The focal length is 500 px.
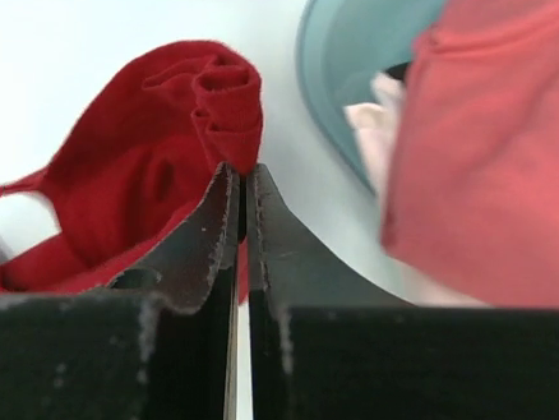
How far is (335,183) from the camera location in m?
0.354

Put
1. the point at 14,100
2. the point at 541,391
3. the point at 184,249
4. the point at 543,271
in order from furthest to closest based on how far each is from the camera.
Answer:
the point at 14,100 → the point at 543,271 → the point at 184,249 → the point at 541,391

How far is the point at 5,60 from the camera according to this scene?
0.506m

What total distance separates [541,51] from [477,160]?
79 millimetres

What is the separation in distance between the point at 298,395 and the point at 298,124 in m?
0.344

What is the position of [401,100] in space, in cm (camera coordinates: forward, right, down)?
(31.4, 7.5, -6.8)

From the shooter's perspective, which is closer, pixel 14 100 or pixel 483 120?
pixel 483 120

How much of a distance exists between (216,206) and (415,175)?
0.573 ft

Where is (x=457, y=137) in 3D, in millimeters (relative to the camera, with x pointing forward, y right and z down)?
(279, 97, -40)

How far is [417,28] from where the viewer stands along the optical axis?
13.54 inches

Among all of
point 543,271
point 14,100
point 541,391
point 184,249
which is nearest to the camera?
point 541,391

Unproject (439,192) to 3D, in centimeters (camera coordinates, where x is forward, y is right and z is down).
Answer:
(26.4, 8.2, -1.0)

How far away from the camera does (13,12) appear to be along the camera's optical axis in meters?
0.516

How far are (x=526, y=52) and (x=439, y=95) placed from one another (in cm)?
5.4

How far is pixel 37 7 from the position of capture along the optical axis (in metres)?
0.502

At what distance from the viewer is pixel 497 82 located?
0.952 feet

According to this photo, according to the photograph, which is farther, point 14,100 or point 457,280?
point 14,100

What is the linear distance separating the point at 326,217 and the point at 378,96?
3.52 inches

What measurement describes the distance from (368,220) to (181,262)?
269 mm

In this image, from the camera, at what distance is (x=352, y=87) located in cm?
33.3

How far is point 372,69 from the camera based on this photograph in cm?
34.6

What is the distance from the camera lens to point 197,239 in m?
0.097
